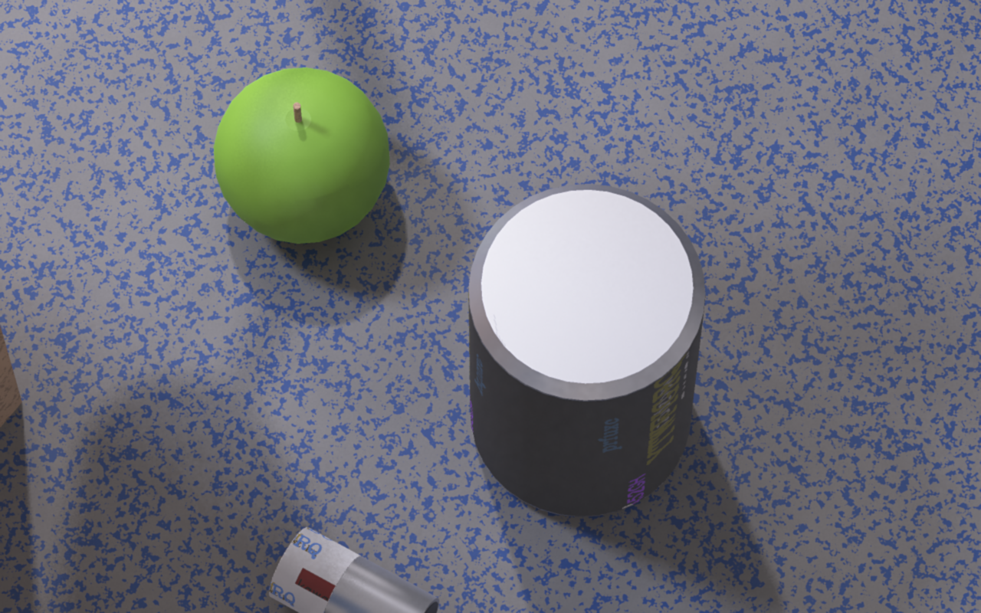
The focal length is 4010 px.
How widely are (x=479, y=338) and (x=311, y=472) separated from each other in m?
0.12

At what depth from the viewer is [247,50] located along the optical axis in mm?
1406

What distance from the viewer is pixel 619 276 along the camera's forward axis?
125.0cm

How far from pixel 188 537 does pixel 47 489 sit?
0.166ft

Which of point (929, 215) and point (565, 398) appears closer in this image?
point (565, 398)

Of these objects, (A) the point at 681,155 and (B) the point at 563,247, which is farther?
(A) the point at 681,155

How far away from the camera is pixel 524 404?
1255mm

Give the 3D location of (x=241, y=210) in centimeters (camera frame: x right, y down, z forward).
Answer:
(-8.4, -3.2, 134.7)

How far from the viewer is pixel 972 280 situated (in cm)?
137.0

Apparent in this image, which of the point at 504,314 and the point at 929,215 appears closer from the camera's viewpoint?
the point at 504,314

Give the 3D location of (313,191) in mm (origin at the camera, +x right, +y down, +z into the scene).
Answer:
(-59, -38, 1333)

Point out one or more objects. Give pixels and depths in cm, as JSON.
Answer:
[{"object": "can", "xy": [583, 348], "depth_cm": 124.0}]

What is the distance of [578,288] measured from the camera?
4.096 feet

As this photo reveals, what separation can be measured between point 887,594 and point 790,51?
0.667 ft

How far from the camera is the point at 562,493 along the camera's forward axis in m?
1.31

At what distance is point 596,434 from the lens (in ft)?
4.15

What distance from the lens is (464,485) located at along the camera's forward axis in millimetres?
1340

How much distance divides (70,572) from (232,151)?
0.493 ft
